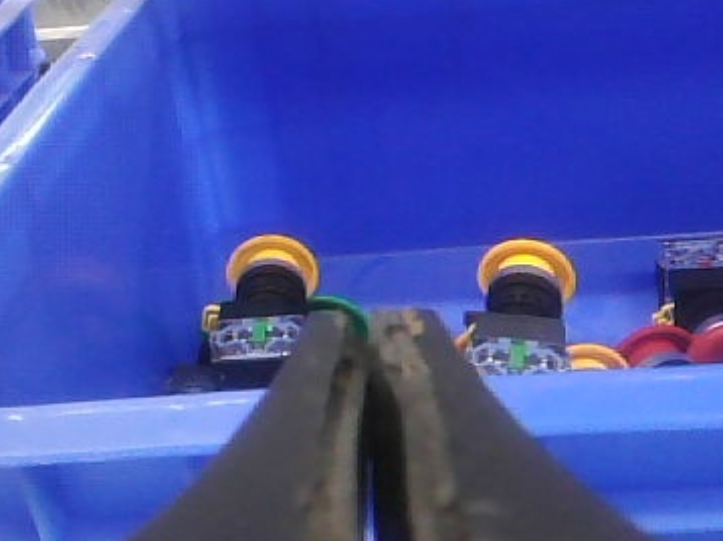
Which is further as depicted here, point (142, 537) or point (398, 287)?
point (398, 287)

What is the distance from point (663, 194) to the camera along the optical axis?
0.484 m

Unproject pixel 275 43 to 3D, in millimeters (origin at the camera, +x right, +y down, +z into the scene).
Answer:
(-40, -105, 453)

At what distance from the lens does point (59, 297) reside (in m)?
0.305

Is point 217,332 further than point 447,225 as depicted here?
No

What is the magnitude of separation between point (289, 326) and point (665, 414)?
0.224m

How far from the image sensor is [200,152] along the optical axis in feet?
1.563

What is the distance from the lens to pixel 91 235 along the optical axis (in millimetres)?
337

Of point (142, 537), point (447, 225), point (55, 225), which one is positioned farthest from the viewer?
point (447, 225)

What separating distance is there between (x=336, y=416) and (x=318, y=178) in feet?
1.306

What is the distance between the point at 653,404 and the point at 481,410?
0.297ft

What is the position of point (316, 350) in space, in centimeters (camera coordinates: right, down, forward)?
(-0.5, 0.9, 11.0)

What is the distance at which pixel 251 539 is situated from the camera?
73 mm

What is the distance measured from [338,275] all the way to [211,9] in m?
0.145

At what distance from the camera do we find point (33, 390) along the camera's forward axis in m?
0.283

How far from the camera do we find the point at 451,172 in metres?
0.484

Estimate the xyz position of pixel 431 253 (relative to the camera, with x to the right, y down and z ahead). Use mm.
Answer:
(35, -9, 504)

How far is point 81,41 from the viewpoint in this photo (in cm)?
37.2

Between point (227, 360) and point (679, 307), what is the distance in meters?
0.191

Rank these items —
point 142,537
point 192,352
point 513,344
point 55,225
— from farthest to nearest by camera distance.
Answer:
1. point 192,352
2. point 513,344
3. point 55,225
4. point 142,537

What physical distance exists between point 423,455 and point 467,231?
418 mm

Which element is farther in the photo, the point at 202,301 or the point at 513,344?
the point at 202,301

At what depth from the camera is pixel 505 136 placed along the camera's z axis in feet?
1.546
